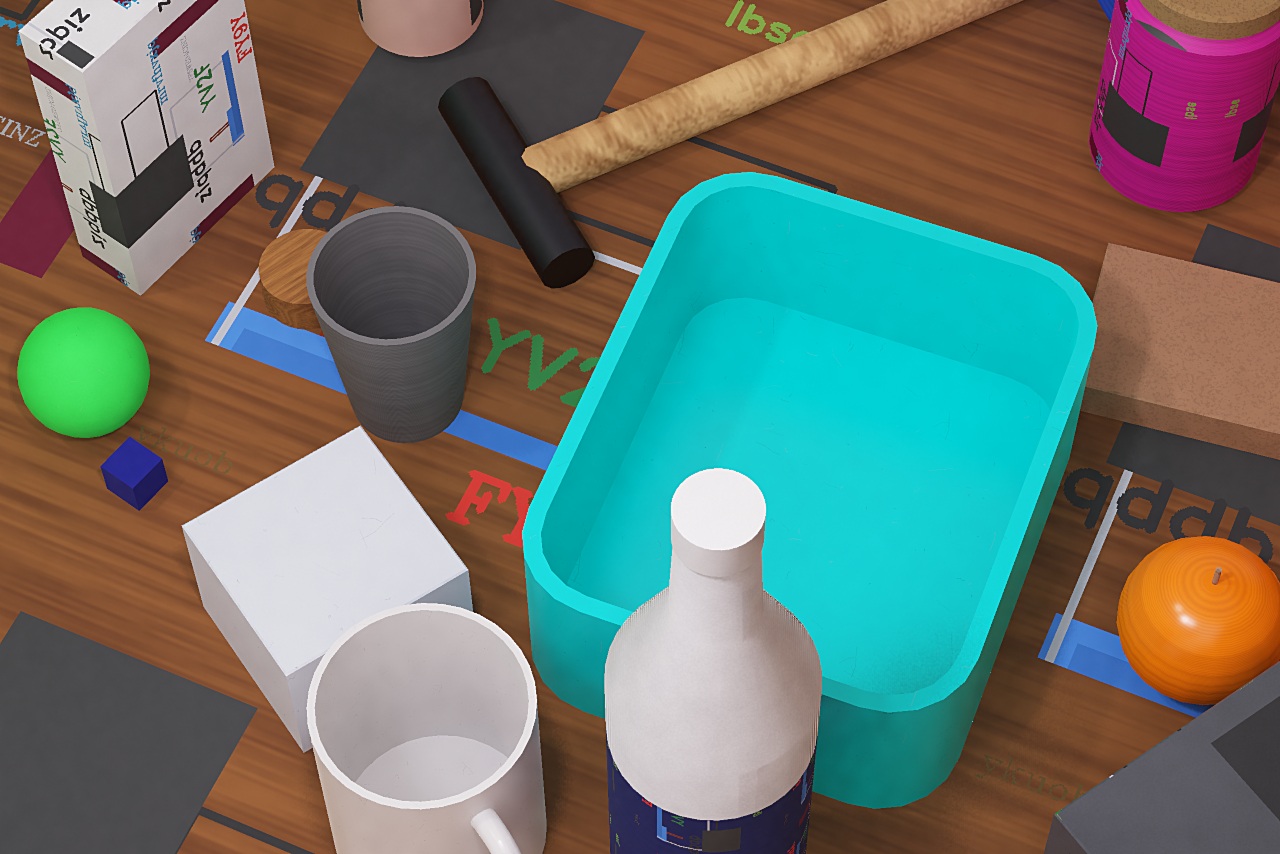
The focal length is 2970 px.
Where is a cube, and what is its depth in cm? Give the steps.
Location: (134, 473)
Edge pixels: (114, 453), (155, 494)
Apparent span = √((155 − 114)² + (494 − 453)²) = 58 px
Physical span ≈ 2.6 cm
Depth = focal length × physical span ÷ apparent span = 2970 × 2.6 ÷ 58 = 133.1 cm
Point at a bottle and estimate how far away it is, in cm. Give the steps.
Location: (712, 693)
Edge pixels: (606, 661), (819, 661)
Apparent span = 819 − 606 = 213 px
Physical span ≈ 7.4 cm
Depth = focal length × physical span ÷ apparent span = 2970 × 7.4 ÷ 213 = 103.2 cm
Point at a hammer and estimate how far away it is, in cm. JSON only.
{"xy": [666, 120], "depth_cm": 137.3}
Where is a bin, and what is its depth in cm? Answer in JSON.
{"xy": [846, 447], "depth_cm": 130.1}
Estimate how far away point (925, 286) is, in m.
1.288
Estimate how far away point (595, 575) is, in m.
1.268
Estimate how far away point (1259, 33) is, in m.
1.271
